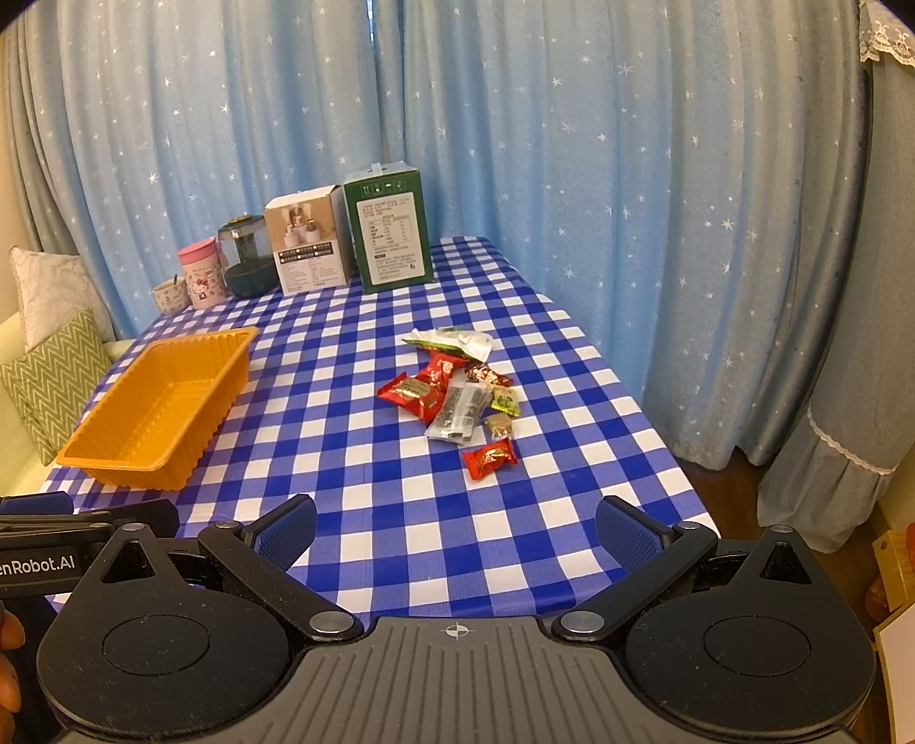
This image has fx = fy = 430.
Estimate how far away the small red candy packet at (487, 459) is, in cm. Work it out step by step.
Physical size ~ 4.5 cm
Opposite edges: (467, 467), (513, 451)
Size in pixels = sqrt((513 - 467)**2 + (467 - 451)**2) = 49 px
Distance from the camera = focal length * physical size / size in pixels = 430 * 4.5 / 49 = 39.5 cm
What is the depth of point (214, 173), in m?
0.926
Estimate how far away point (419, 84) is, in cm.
77.1
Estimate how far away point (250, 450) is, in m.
0.442
